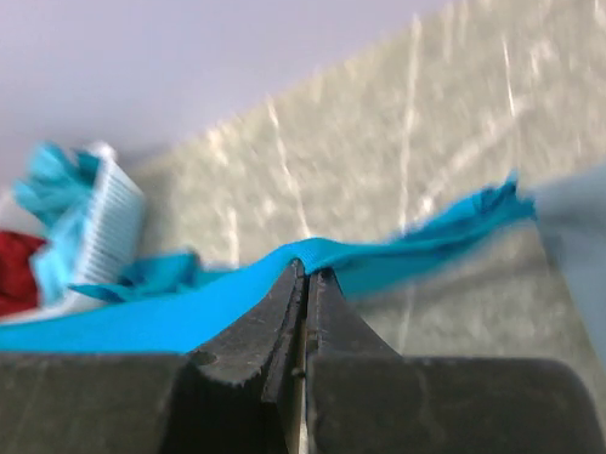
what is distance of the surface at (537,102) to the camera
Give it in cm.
47.0 cm.

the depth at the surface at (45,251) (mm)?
683 mm.

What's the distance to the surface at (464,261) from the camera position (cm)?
45.2 cm.

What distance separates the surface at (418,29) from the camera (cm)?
60.3 cm.

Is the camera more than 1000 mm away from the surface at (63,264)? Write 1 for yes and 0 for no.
0

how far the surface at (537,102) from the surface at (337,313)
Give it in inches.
18.2 in.

